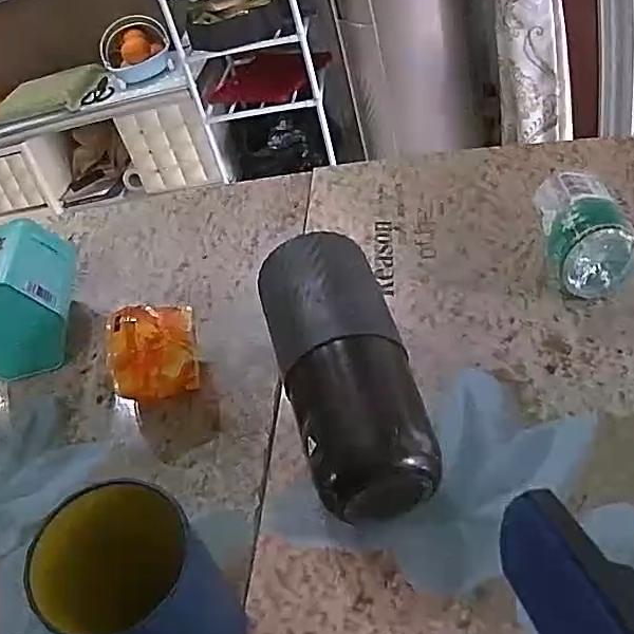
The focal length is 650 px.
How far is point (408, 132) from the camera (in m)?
1.564
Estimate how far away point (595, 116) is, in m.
1.366
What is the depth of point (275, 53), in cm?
176.6
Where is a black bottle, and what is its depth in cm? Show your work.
Location: (353, 394)
Endpoints: (287, 396), (407, 356)
Apparent span = sqrt((407 - 287)^2 + (396 - 356)^2) = 126 px
Real span: about 6.9 cm
Depth = focal length * real span / apparent span = 650 * 6.9 / 126 = 35.6 cm
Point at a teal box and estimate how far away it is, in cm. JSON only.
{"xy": [6, 303], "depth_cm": 46.6}
